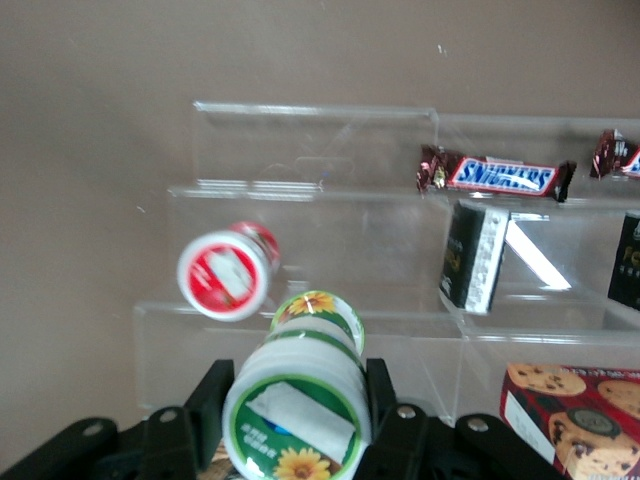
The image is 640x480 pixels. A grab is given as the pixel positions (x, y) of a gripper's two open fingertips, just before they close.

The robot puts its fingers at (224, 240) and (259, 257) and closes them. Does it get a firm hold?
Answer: No

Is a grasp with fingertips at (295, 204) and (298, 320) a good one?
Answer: No

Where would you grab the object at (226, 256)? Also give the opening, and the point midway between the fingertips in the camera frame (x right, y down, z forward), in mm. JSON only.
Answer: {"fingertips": [[193, 226], [271, 308]], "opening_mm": 79, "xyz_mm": [-64, 19, 272]}

